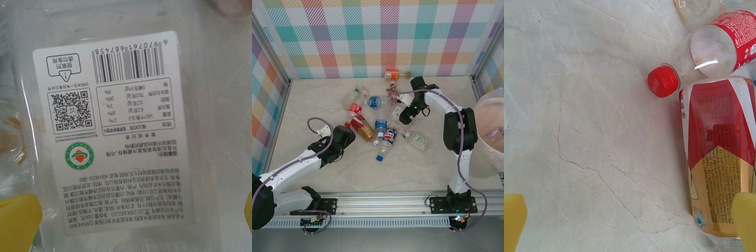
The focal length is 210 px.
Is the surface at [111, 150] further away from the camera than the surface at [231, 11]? No
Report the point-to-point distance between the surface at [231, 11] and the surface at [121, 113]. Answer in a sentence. Taking depth into account, the surface at [231, 11] and the surface at [121, 113] are 106 millimetres apart.
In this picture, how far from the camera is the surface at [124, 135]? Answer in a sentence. Looking through the camera, the surface at [124, 135] is about 90 millimetres away.
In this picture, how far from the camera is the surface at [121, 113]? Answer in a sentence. The surface at [121, 113] has a depth from the camera of 89 millimetres.
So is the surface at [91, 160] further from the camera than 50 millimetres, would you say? Yes
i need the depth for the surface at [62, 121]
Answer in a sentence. The surface at [62, 121] appears at a camera distance of 90 millimetres.
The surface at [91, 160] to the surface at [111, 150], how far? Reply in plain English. Straight-line distance, the surface at [91, 160] to the surface at [111, 150]: 9 millimetres.
